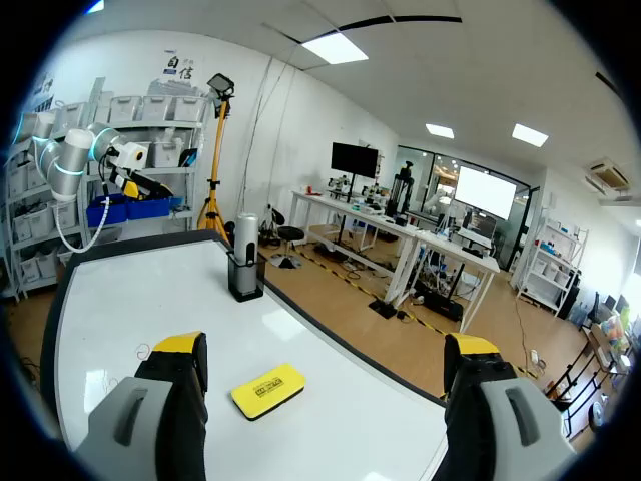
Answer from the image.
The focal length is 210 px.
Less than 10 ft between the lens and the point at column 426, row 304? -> yes
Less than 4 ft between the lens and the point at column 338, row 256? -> no
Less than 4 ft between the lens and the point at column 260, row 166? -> no
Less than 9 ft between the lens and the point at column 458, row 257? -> yes
